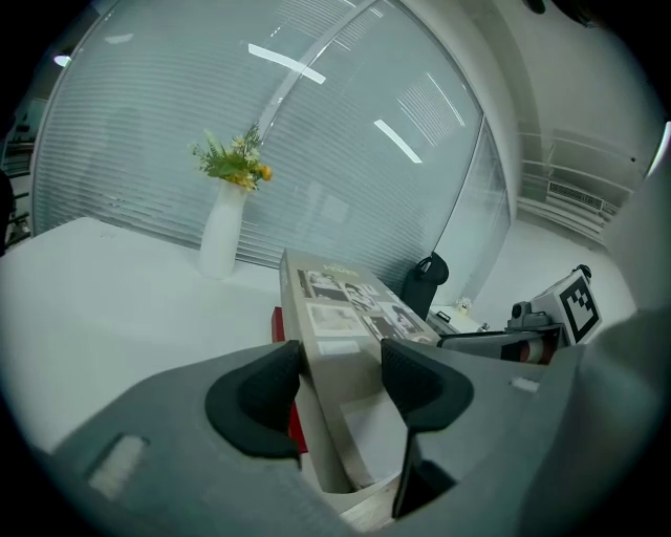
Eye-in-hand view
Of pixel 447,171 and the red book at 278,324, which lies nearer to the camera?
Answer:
The red book at 278,324
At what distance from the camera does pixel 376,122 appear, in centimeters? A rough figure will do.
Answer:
49 cm
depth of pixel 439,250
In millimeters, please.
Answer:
994 mm
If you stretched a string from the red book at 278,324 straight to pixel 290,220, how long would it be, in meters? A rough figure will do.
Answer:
0.38 m
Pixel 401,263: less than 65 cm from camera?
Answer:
No
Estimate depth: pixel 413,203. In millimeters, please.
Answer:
732 mm
